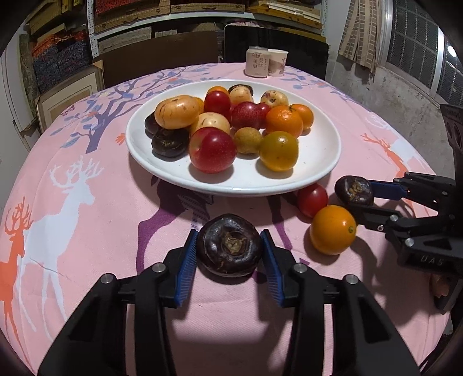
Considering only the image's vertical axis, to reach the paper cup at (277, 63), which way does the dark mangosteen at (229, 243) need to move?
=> Up
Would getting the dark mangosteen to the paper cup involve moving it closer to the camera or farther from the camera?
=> Farther
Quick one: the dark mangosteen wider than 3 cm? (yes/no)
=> Yes
